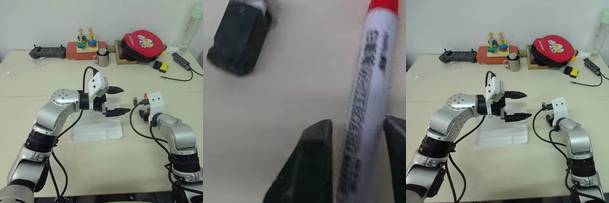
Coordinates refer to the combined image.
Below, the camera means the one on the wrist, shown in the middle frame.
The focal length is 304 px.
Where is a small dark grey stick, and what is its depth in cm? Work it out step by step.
Pixel: (240, 30)
Endpoints: (221, 19), (266, 35)
Span in the image = sqrt((266 - 221)^2 + (35 - 19)^2) = 48 px
Actual span: about 1.9 cm
Distance = focal length * actual span / span in the image = 304 * 1.9 / 48 = 12.0 cm
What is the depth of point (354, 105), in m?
0.110
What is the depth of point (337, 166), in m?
0.105
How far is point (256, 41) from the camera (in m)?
0.128
